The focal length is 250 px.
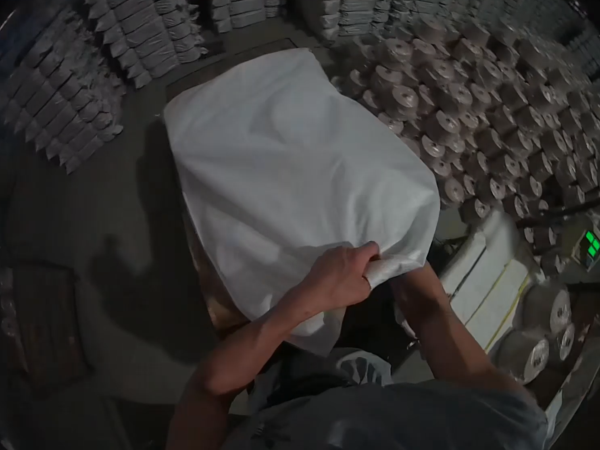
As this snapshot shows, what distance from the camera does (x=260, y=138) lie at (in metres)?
0.56

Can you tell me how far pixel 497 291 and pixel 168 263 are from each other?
2.08 meters

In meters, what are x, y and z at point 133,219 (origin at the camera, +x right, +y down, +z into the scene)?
(-1.318, -0.055, 1.649)

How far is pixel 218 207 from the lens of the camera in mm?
586

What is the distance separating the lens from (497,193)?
1342 mm

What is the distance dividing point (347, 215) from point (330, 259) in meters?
0.12

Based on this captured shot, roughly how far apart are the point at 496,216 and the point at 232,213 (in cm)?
91.0

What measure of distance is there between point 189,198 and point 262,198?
282mm

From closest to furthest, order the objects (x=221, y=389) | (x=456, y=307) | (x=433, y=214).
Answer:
(x=221, y=389), (x=433, y=214), (x=456, y=307)

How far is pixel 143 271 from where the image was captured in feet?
5.32

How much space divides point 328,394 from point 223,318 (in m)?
0.43

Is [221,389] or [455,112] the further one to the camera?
[455,112]

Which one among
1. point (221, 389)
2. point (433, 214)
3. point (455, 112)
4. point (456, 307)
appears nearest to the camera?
point (221, 389)

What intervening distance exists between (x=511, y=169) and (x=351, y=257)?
1640mm

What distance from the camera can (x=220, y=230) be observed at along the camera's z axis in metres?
0.57

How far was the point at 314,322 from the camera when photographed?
45.4 cm

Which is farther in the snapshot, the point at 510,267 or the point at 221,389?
the point at 510,267

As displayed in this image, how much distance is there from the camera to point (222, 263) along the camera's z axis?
1.851ft

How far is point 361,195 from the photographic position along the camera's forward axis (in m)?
0.45

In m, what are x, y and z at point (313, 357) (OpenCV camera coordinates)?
(0.031, 0.321, 0.541)

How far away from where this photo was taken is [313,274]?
363mm

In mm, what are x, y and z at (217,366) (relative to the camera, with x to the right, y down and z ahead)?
(-123, 205, 305)
